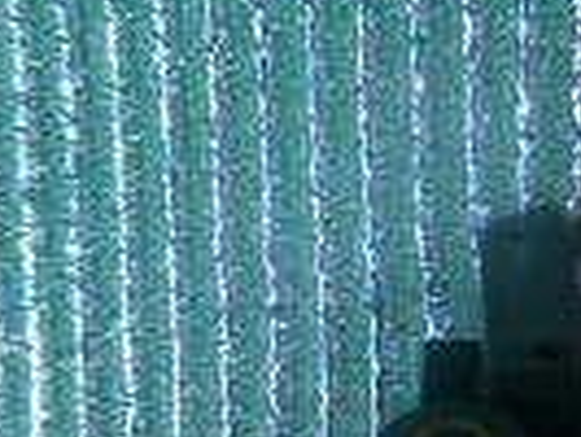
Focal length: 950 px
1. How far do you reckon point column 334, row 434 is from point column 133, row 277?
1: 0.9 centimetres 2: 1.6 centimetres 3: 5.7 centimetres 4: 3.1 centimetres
4
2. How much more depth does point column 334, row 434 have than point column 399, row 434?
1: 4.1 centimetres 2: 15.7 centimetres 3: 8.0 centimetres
1
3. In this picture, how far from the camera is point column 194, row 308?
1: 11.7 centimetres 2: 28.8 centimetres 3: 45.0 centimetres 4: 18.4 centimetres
1
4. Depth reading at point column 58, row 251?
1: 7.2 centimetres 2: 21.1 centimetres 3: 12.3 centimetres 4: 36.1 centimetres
3
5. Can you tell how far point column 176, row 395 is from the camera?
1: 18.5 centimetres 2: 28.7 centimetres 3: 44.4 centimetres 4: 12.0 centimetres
4
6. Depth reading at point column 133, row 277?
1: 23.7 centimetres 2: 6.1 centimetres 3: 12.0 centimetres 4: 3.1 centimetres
3
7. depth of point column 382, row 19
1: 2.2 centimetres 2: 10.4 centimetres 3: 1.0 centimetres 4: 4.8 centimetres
2
